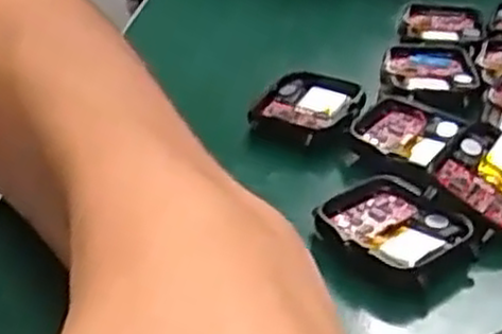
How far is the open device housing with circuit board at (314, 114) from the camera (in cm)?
31.4
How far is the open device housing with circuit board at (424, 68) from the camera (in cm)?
34.2
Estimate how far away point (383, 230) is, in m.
0.251
